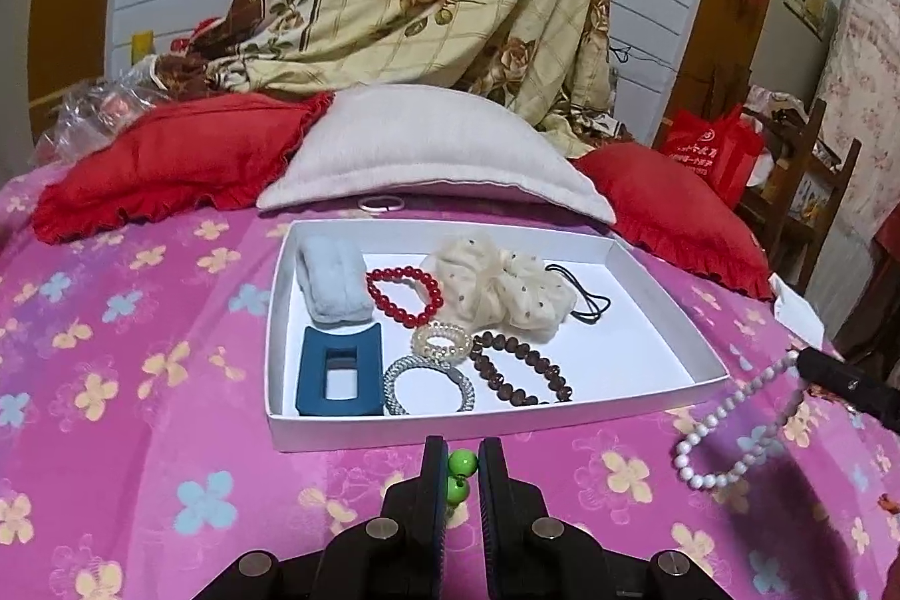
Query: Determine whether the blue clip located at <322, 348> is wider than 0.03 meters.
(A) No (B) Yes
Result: B
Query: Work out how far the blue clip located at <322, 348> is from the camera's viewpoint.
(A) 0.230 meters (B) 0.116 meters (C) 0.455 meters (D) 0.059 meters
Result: A
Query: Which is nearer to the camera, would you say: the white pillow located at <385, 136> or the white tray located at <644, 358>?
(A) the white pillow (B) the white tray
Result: B
